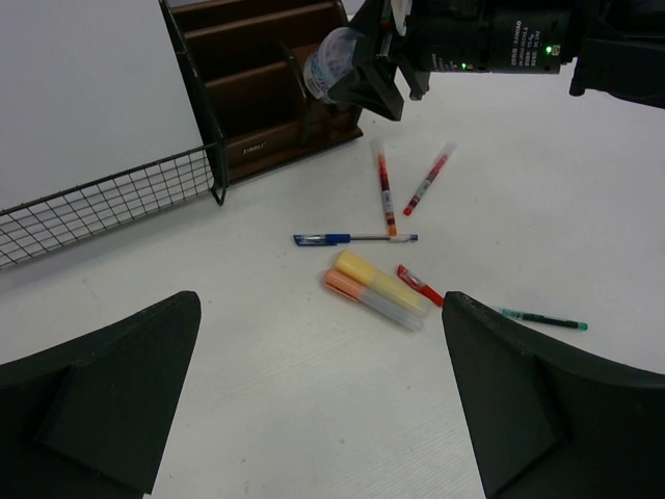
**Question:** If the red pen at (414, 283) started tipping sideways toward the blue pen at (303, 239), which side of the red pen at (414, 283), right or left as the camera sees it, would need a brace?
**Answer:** left

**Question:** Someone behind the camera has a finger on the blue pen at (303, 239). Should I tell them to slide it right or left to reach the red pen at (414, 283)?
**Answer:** right

